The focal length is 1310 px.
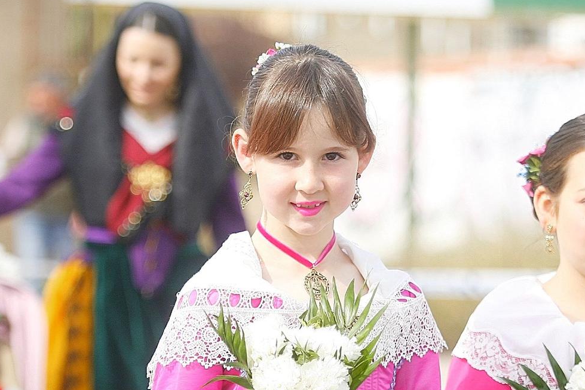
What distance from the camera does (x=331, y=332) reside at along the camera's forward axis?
7.56 ft

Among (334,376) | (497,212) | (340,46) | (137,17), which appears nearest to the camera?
(334,376)

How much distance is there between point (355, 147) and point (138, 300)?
8.44ft

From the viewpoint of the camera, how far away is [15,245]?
1125 centimetres

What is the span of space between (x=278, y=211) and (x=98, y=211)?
249cm

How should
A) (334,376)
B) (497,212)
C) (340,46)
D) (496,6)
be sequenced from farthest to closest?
(497,212) > (496,6) > (340,46) > (334,376)

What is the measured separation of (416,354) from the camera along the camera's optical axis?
2807mm

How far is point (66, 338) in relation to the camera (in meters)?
5.28

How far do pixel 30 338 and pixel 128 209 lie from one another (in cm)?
63

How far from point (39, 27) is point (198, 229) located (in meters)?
6.79

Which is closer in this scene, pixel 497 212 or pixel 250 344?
pixel 250 344

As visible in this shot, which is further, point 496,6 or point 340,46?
point 496,6

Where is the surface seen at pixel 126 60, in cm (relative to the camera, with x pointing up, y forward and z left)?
(50, 489, 62)

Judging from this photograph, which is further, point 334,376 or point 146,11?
point 146,11

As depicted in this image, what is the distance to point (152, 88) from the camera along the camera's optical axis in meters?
4.91

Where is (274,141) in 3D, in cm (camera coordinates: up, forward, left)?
(11, 268, 4)

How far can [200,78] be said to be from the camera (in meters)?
5.06

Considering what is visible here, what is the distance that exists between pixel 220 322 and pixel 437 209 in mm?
11416

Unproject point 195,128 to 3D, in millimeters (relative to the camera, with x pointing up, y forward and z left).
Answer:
(251, 4983, 367)

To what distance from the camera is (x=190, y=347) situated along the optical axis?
2.64 m

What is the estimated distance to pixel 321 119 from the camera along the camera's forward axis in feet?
8.78

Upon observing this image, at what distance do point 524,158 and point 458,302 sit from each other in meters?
8.99

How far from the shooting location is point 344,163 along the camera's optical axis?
2.71 meters
